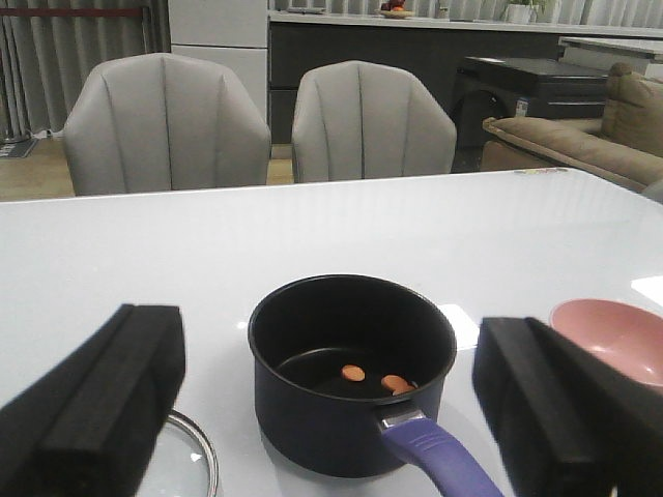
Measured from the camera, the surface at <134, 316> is 9.9 centimetres away.
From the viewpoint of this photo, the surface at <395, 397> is 35.2 centimetres away.
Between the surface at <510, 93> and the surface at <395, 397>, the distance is 188.4 centimetres.
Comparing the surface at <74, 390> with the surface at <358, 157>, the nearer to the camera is the surface at <74, 390>.
